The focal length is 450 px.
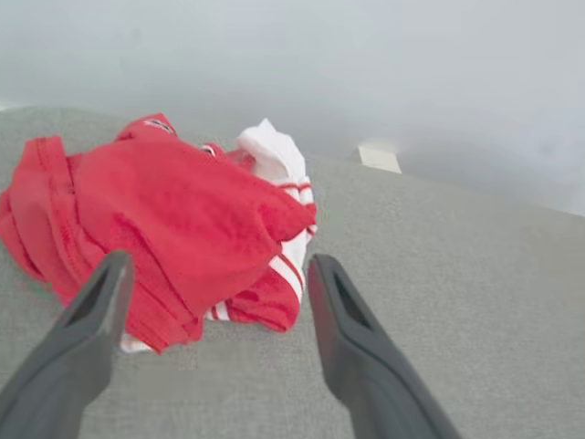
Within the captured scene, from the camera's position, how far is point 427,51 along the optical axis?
1.787ft

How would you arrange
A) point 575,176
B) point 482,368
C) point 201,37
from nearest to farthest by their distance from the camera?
point 482,368, point 201,37, point 575,176

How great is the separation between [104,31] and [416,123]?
41.6 centimetres

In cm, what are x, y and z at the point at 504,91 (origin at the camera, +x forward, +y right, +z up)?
(59.8, 25.9, 15.7)

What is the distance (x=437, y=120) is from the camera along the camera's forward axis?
0.638 meters

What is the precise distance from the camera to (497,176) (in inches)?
28.99

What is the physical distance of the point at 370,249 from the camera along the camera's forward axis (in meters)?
0.368

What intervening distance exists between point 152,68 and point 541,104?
0.495 metres

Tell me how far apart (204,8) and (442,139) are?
371 millimetres

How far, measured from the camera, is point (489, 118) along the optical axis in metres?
0.635

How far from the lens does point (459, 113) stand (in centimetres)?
62.5

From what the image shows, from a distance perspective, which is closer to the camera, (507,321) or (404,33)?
(507,321)

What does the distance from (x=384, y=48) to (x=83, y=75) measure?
0.369m

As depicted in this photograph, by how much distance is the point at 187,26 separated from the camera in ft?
1.637

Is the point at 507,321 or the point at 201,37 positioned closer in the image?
the point at 507,321

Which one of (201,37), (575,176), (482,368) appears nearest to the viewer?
(482,368)

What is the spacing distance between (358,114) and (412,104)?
2.72 inches

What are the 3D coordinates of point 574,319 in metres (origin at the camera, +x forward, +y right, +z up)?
(0.429, 0.250, -0.091)

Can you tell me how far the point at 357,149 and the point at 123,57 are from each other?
0.348 metres

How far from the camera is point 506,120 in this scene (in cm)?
63.9

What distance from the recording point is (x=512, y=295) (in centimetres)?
41.3

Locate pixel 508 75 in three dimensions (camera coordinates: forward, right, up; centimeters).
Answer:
(57.7, 25.5, 17.1)
